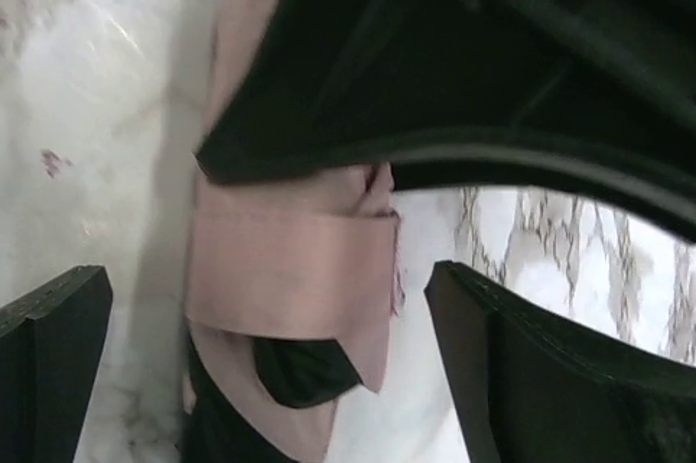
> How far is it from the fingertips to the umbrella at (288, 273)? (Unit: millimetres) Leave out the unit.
6
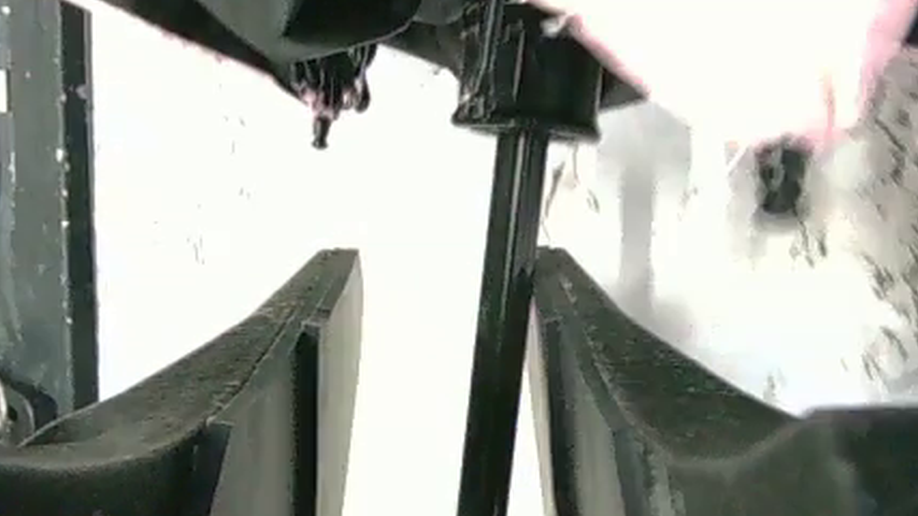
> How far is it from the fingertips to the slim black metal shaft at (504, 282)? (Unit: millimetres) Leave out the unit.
24
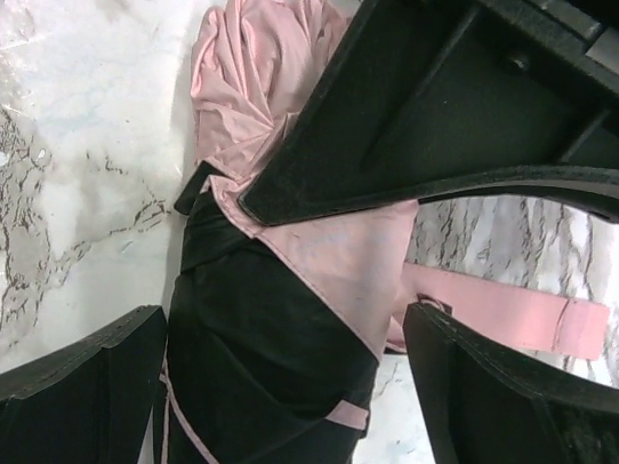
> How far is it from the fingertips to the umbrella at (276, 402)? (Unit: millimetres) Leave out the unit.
29
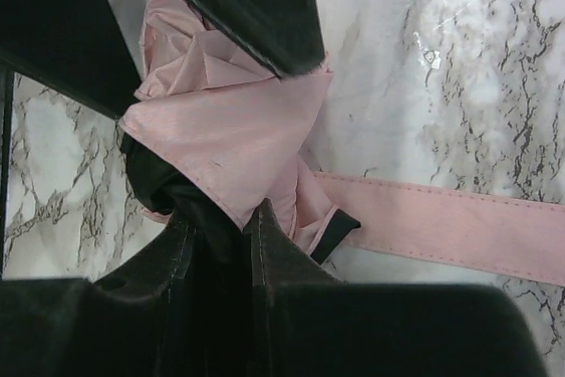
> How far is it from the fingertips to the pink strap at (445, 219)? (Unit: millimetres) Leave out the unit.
85
